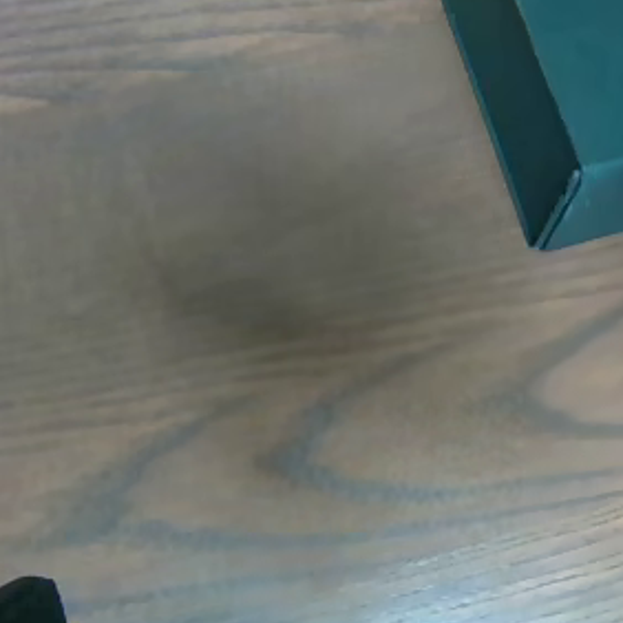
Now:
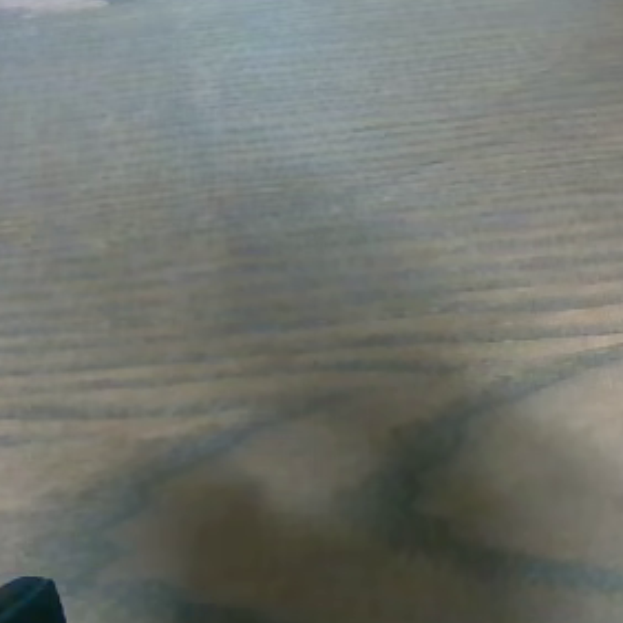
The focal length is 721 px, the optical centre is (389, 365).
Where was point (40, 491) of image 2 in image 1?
[74, 475]
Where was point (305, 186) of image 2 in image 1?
[216, 249]
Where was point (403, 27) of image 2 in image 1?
[274, 111]
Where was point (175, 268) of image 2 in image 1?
[135, 317]
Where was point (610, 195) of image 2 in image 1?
[423, 239]
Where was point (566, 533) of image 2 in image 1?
[395, 468]
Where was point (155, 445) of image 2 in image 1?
[141, 439]
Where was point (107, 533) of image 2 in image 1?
[120, 496]
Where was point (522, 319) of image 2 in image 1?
[366, 334]
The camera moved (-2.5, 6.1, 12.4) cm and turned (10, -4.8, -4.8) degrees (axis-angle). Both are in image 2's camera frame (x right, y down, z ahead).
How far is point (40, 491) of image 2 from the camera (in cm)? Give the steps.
In image 1: (74, 475)
Lens distortion: small
Without the rotation = (74, 475) rotated by (-10, 4.8, 4.8) degrees = (120, 578)
Parallax in y = 578 − 491 = 87 px
Pixels from centre = 578 − 365 = 213 px
Depth = (focal length × move down − pixels from centre × move ahead) ÷ parallax = (721 × 6.1 − 213 × 12.4) ÷ 87 = (4398.1 − 2641.2) ÷ 87 = 1756.9 ÷ 87 = 20.2 cm
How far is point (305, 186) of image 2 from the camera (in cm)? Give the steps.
In image 1: (216, 249)
Lens distortion: small
Without the rotation = (216, 249) rotated by (-10, 4.8, 4.8) degrees = (286, 365)
Parallax in y = 365 − 186 = 179 px
Pixels from centre = 365 − 365 = 0 px
Depth = (focal length × move down − pixels from centre × move ahead) ÷ parallax = (721 × 6.1 − 0 × 12.4) ÷ 179 = (4398.1 − 0) ÷ 179 = 4398.1 ÷ 179 = 24.6 cm
